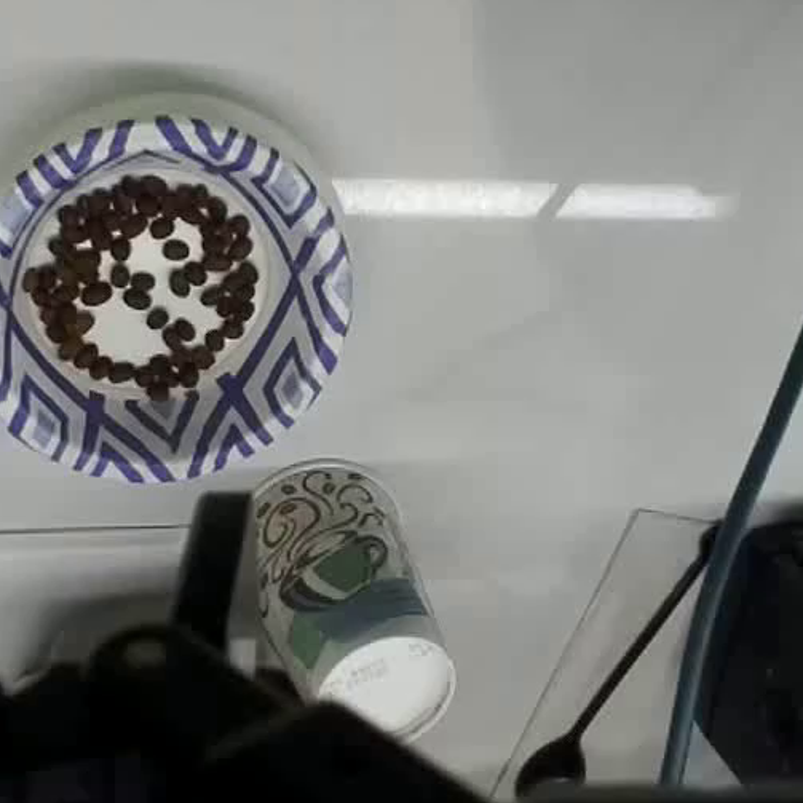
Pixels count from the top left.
After mirroring the image top-to-bottom, is the patterned paper plate at (x=93, y=425) on the right or left side?
[A] right
[B] left
-> B
Drag the patterned paper plate at (x=93, y=425) horizontally toward the nearest side edge of the frame. Which of its sides is at the front, left or right?
[A] left
[B] right
-> A
